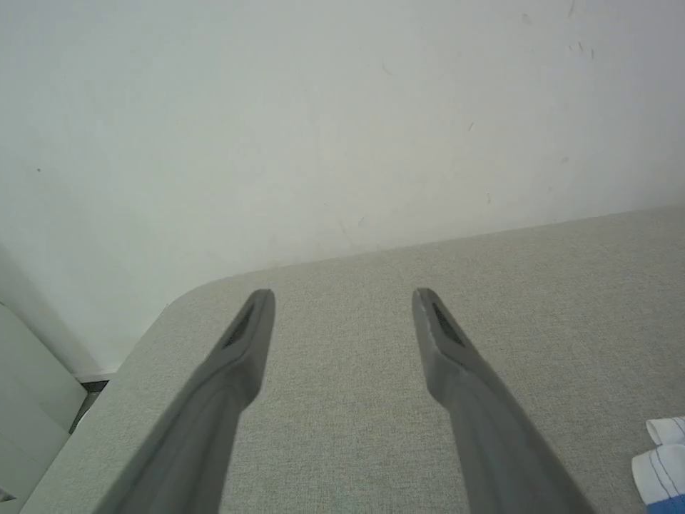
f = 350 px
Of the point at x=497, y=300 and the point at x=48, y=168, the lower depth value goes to the point at x=497, y=300.
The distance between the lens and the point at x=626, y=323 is 287 mm.
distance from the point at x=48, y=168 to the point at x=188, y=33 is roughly 380 mm
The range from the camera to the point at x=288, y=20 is 492 mm.
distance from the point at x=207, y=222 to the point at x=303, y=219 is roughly 185 mm
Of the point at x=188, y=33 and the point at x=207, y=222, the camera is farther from the point at x=207, y=222.
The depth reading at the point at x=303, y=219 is 666 mm.
